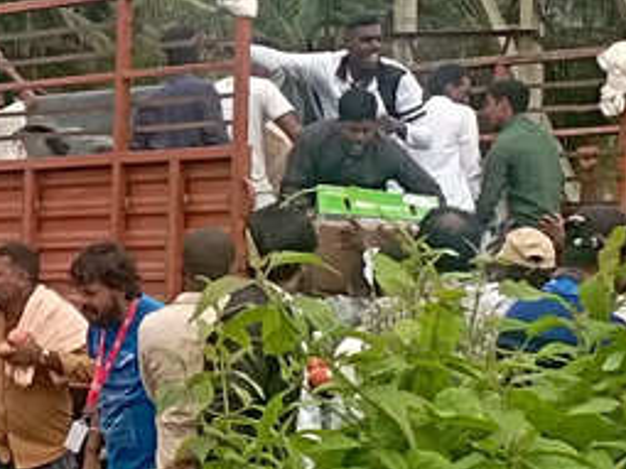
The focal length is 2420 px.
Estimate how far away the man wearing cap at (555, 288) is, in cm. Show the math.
Opposite edges: (572, 226), (542, 347)
Physical size ≈ 34.0 cm
Size in pixels = √((572 − 542)² + (347 − 226)²) = 125 px
Depth = focal length × physical size ÷ size in pixels = 2420 × 34.0 ÷ 125 = 658.2 cm
